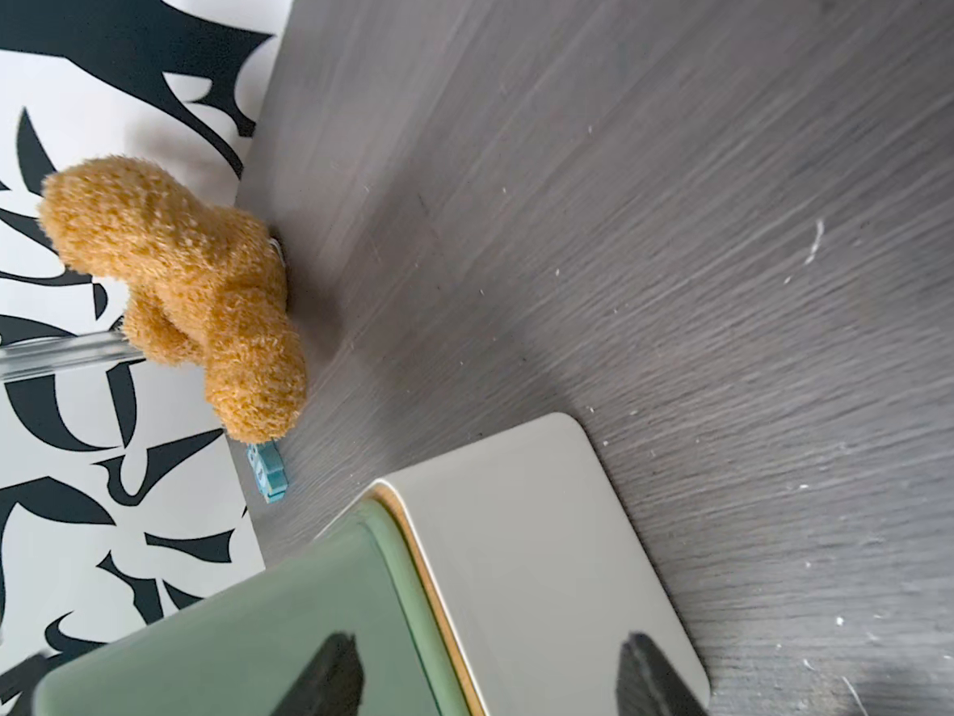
lateral and vertical gripper move to the green box located at 217,683 = 7.7 cm to the left; 5.5 cm down.
lens-to-green box located at 217,683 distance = 14.9 cm.
